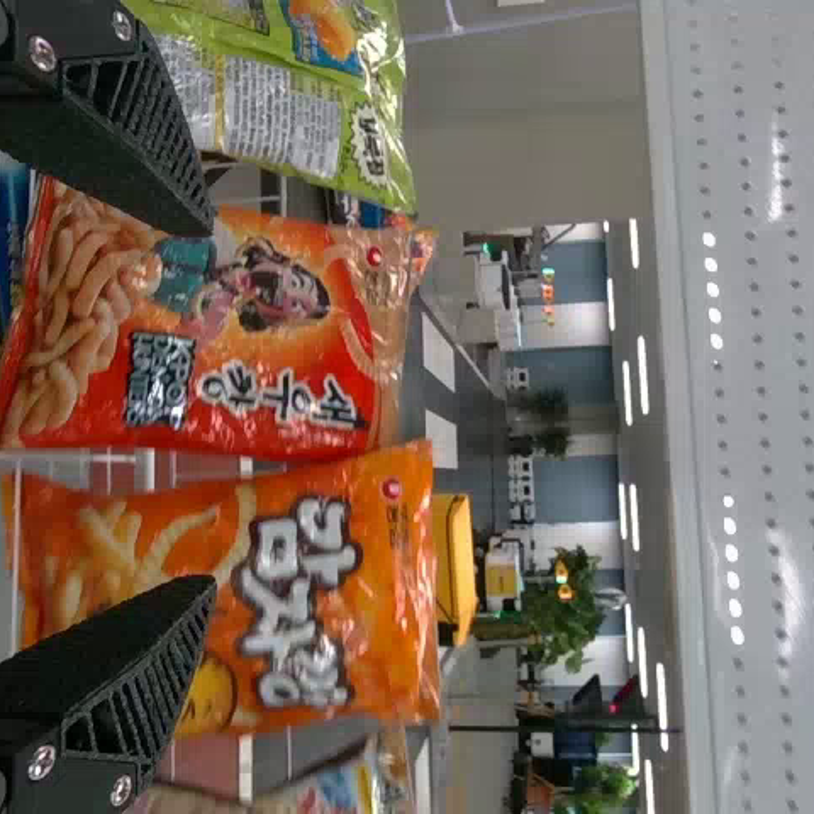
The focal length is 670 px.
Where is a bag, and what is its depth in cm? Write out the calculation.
Pixel: (316, 551)
Endpoints: (217, 482), (237, 732)
Apparent size = sqrt((237 - 217)^2 + (732 - 482)^2) = 251 px
True size: about 13.6 cm
Depth = focal length * true size / apparent size = 670 * 13.6 / 251 = 36.3 cm
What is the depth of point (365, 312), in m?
0.428
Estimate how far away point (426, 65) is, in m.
1.684
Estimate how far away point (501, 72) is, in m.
1.666
